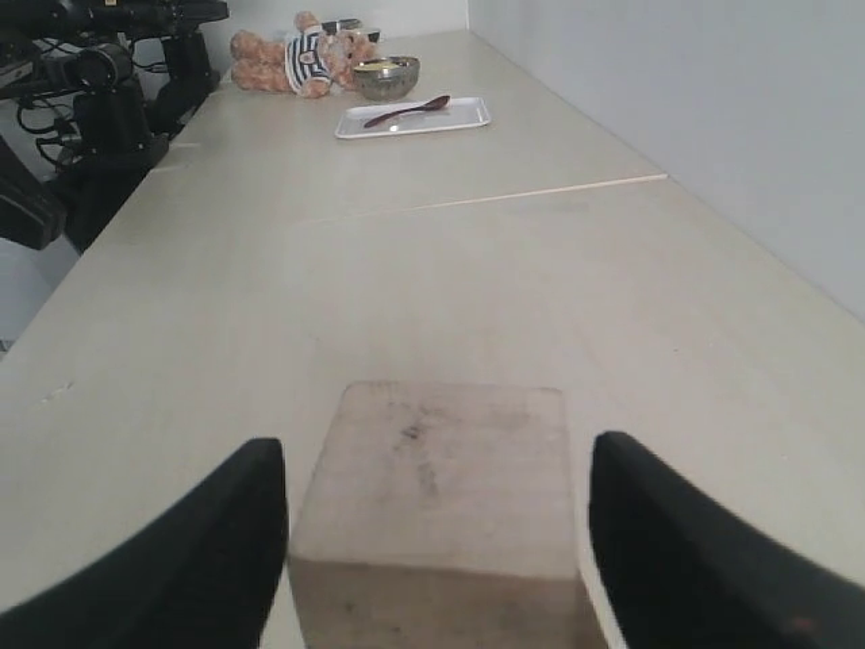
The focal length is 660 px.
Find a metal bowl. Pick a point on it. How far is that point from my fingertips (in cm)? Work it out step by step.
Where the fingertips would meet: at (439, 486), depth ≈ 12.0 cm
Metal bowl: at (385, 76), depth ≈ 136.9 cm
Ahead = object depth − fingertip depth = 136.9 − 12.0 = 124.9 cm
Right of the fingertips ≈ -9.3 cm
Down from the fingertips ≈ -49.1 cm
Straight-line distance = √(ahead² + right² + down²) = √(124.9² + (-9.3)² + (-49.1)²) = 134.5 cm
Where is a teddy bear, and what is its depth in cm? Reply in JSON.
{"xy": [291, 62], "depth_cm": 151.2}
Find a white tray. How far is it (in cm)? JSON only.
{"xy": [460, 118], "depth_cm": 117.4}
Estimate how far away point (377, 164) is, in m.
1.000
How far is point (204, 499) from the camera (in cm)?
9.4
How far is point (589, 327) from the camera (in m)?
0.564
